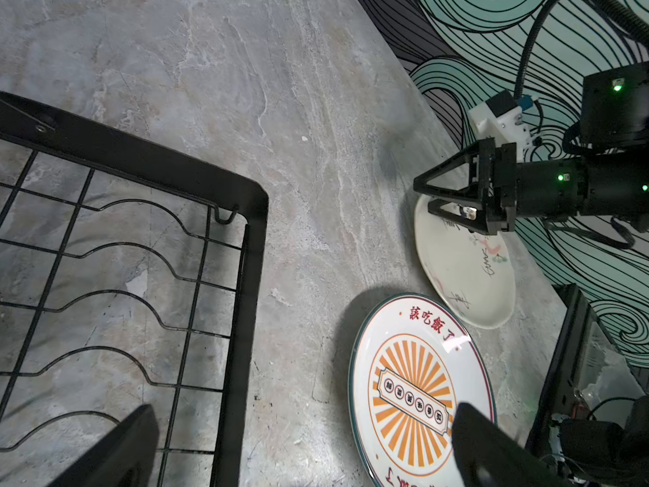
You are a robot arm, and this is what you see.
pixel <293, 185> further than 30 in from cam No
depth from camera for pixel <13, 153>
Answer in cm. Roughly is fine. 21 cm
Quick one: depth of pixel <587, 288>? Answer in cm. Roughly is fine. 62 cm
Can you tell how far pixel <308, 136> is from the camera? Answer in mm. 383 mm
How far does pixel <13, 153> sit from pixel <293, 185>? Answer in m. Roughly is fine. 0.24 m
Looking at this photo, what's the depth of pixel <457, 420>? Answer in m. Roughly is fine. 0.10 m
